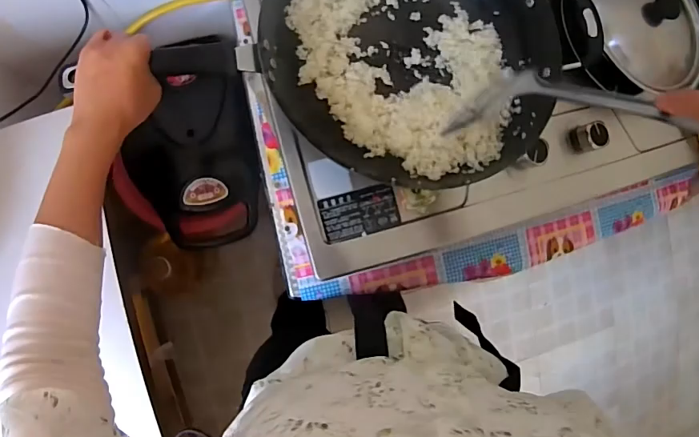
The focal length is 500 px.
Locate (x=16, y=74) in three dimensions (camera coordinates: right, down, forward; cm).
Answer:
(-52.7, -22.7, 63.2)

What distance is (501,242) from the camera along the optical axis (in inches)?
30.37

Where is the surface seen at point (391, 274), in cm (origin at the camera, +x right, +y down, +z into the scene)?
(6.4, 8.5, 74.6)

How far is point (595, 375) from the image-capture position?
4.695ft

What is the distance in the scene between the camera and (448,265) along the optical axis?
0.76 meters

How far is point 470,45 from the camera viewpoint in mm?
545

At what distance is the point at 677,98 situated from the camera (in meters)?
0.26

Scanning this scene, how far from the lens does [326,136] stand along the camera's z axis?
1.728 feet

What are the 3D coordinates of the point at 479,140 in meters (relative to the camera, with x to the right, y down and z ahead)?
(0.142, -0.084, 0.523)

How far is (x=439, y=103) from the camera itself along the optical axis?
537 millimetres

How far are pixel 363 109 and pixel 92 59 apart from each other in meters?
0.29

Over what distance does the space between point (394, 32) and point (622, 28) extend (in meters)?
0.36

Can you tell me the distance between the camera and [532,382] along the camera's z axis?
4.683 feet

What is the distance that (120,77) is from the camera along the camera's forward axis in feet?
1.24

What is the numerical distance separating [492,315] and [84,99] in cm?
128.7

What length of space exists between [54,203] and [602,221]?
2.657 ft

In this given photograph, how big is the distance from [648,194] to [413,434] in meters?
0.77
